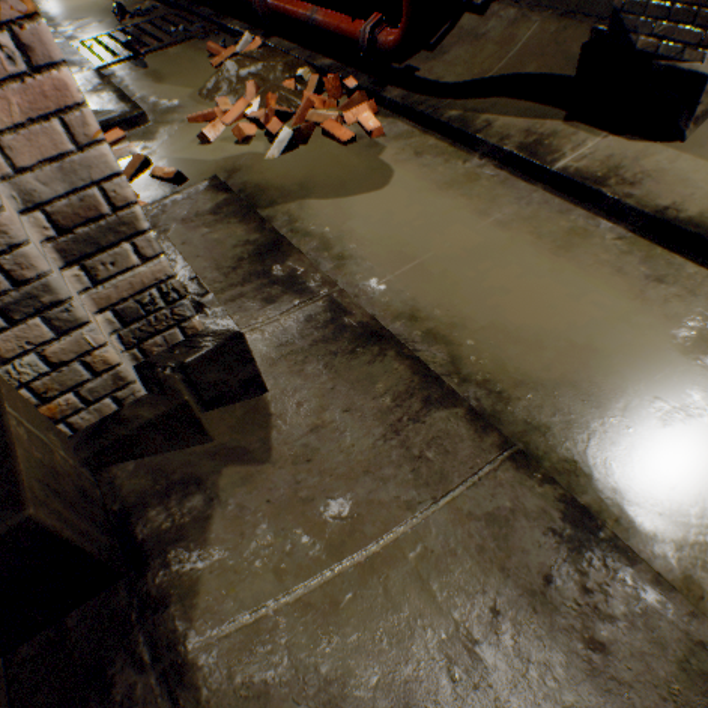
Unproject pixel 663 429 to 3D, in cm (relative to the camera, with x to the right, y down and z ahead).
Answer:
(133, 32, 204)

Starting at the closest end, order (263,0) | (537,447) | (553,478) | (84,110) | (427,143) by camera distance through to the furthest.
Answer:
(84,110)
(553,478)
(537,447)
(427,143)
(263,0)

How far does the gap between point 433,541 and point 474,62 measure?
408cm

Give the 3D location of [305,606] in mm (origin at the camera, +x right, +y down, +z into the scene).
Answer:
(-143, 747, 1417)

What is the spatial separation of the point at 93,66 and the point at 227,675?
6.59 metres

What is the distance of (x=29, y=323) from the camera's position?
1.30m

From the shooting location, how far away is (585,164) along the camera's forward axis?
3.07 metres

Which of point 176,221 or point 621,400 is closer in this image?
point 621,400

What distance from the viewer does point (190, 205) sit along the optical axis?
330 cm

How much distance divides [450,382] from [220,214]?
1.95 meters

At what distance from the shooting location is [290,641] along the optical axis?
52.2 inches

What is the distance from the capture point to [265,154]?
3.96 meters

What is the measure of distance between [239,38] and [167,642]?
652 centimetres

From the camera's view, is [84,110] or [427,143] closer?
[84,110]

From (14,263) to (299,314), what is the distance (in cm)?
139

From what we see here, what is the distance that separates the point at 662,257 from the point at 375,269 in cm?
159

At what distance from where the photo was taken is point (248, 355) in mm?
1904

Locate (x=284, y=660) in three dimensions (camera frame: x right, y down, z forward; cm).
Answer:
(-19, 82, 128)

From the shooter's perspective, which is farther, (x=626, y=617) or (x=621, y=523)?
(x=621, y=523)

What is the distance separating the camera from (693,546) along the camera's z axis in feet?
5.94

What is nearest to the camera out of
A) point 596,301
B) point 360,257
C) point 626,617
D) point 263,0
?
point 626,617

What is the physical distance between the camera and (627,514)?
186 cm

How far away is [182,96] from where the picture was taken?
16.4 feet
